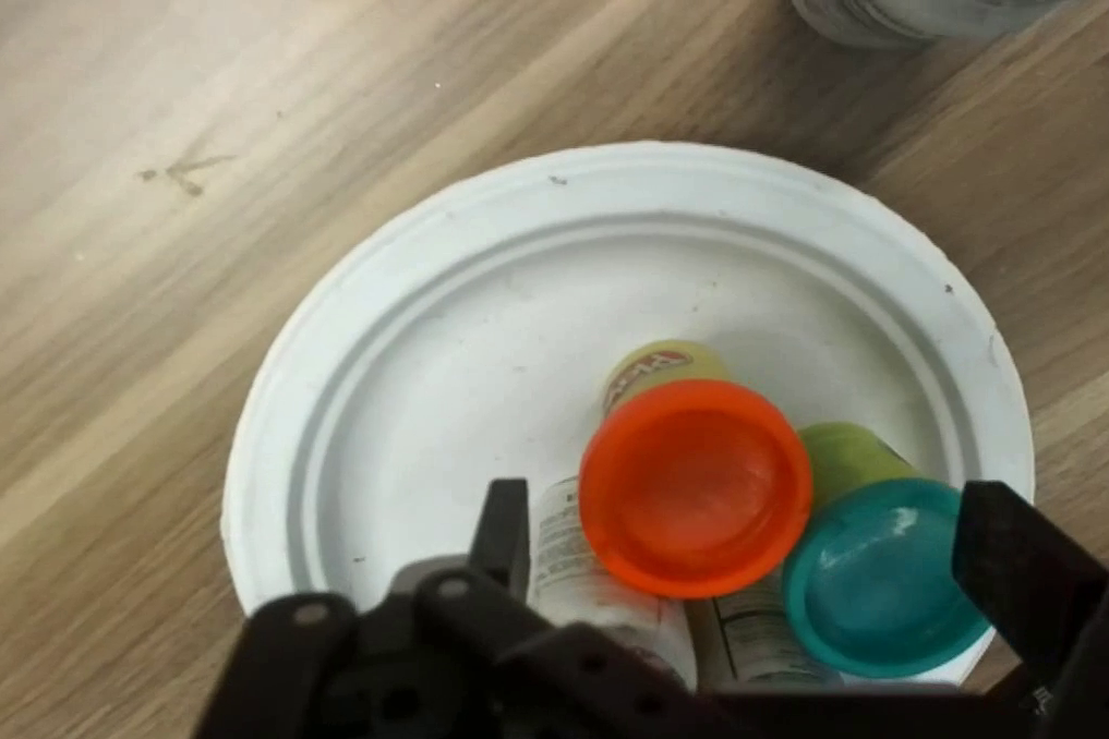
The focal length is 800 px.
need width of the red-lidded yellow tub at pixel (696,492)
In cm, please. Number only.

5.0

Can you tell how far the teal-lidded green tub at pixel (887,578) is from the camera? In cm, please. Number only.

18.2

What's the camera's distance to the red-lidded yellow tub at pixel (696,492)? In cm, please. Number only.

17.3

